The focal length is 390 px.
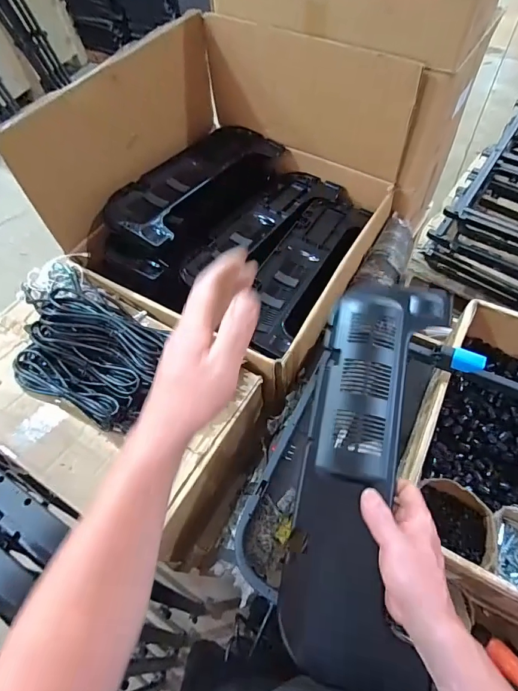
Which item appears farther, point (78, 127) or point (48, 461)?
point (78, 127)

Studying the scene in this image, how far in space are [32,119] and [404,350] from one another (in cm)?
69.8

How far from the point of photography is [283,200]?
1046 millimetres

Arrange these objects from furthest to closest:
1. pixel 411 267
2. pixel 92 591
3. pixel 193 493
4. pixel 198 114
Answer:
pixel 411 267 > pixel 198 114 > pixel 193 493 > pixel 92 591

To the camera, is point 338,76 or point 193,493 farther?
point 338,76

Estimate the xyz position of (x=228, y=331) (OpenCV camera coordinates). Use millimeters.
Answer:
(-24, -11, 321)

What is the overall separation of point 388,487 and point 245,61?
3.090 ft

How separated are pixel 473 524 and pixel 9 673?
73.0 centimetres

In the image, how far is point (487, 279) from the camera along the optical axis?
5.438 ft

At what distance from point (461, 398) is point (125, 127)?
0.931 m

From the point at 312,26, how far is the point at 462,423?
86.8 cm

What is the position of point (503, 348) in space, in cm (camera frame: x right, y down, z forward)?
(57.1, 0.7, 89.2)

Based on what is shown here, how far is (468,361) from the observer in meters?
0.680

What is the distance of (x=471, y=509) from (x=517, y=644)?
0.238 meters

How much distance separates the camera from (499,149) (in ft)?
5.640

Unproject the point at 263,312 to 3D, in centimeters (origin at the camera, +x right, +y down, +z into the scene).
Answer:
(1.1, -6.9, 82.5)

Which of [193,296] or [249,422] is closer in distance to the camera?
[193,296]

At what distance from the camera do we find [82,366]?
2.337 feet

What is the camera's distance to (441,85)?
0.729m

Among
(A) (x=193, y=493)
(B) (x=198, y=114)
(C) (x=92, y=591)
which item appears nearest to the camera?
(C) (x=92, y=591)

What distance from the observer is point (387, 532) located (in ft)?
1.360

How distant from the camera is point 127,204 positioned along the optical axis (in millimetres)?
841

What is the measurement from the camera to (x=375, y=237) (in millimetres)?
931
